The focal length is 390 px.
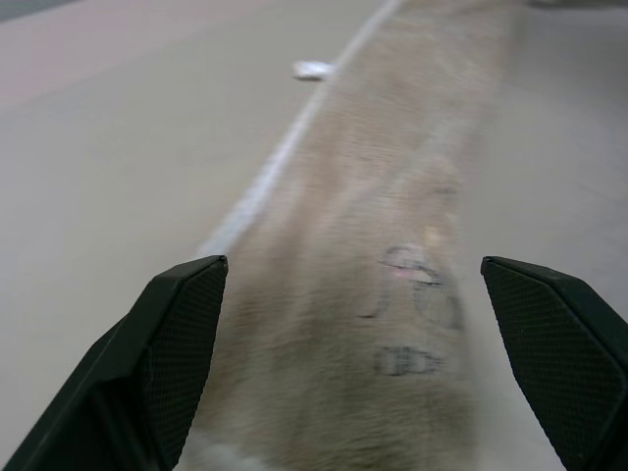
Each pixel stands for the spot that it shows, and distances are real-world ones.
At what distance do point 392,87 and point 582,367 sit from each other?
21.7cm

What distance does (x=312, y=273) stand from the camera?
146 millimetres

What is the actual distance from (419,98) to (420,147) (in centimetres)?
5.2

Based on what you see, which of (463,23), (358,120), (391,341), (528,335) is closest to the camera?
(528,335)

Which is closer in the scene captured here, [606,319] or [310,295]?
[606,319]

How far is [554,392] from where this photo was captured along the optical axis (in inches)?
2.88

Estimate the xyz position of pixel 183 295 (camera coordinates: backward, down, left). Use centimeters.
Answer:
(-7.4, 1.1, 2.5)

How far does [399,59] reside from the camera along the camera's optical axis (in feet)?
0.899

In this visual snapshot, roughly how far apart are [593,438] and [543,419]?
0.59 inches

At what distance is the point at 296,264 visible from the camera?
0.151 meters

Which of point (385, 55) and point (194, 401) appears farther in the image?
point (385, 55)

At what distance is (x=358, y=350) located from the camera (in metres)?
0.122

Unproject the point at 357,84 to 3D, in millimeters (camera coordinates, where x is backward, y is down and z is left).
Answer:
(-252, -99, -28)

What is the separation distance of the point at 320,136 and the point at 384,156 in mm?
39

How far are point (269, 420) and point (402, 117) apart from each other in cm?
18.0

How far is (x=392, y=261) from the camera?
148 mm

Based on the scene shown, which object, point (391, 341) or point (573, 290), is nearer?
point (573, 290)

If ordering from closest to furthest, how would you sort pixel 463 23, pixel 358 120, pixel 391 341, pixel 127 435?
pixel 127 435, pixel 391 341, pixel 358 120, pixel 463 23

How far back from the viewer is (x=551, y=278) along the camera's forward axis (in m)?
0.078

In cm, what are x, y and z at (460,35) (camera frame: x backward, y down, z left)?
(-29.7, -15.6, -11.3)

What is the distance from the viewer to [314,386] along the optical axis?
115mm

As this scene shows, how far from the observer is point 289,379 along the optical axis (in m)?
0.117

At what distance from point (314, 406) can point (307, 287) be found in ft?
0.142
